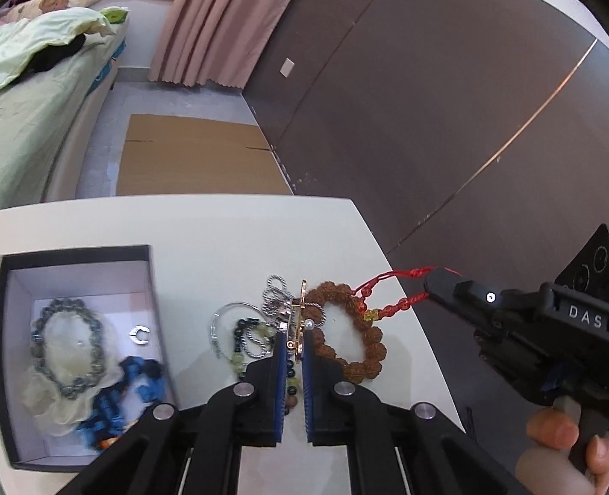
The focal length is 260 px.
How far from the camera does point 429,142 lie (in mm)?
610

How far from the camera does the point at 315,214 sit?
1.049 ft

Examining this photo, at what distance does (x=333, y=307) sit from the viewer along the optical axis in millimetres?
250

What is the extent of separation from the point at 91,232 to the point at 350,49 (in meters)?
1.03

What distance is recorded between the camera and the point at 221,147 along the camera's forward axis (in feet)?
3.50

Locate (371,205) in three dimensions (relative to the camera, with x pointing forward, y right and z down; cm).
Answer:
(79.0, 20.6, -13.0)

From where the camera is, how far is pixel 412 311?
30.2cm

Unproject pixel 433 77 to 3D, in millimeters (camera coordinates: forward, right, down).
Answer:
(564, 365, -491)

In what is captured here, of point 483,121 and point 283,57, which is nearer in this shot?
point 483,121

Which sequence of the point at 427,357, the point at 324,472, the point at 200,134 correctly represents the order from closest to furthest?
the point at 324,472 < the point at 427,357 < the point at 200,134

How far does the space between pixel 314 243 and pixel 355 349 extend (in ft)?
0.40

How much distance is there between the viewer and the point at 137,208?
0.675 ft

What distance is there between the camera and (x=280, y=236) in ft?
0.89

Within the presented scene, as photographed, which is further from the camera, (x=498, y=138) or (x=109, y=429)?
(x=498, y=138)

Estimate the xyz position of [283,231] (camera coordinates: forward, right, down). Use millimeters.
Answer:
(278, -23, -17)

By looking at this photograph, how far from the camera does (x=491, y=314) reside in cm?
11.4

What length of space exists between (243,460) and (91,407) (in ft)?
0.35

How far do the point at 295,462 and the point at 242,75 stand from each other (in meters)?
1.77

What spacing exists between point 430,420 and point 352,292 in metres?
0.19

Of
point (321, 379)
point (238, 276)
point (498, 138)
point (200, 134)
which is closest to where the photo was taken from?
point (321, 379)

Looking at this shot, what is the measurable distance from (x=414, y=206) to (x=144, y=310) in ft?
2.21

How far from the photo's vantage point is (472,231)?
0.54 meters

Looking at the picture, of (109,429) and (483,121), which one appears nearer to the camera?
(109,429)
